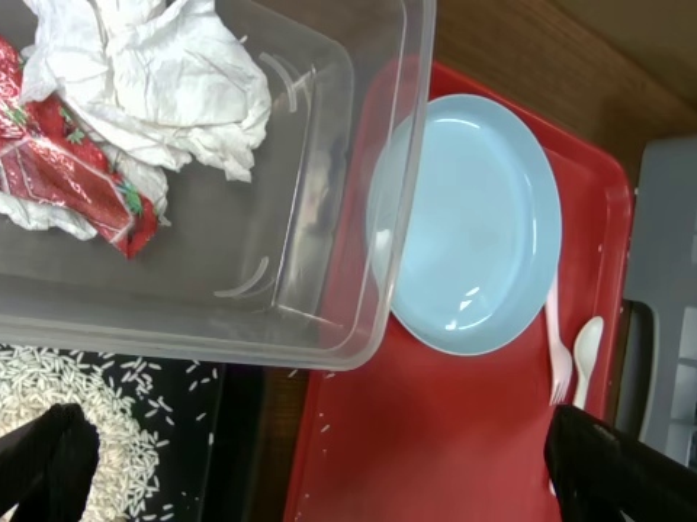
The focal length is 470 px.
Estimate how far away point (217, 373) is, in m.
0.271
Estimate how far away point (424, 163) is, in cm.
33.6
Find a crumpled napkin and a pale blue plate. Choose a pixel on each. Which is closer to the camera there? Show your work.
Crumpled napkin: pixel (169, 73), depth ~ 22.5 cm
Pale blue plate: pixel (472, 216), depth ~ 35.8 cm
Depths: 22.5 < 35.8
Closer: crumpled napkin
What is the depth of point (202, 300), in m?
0.266
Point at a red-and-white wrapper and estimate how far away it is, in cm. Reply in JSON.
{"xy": [2, 131], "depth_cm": 19.9}
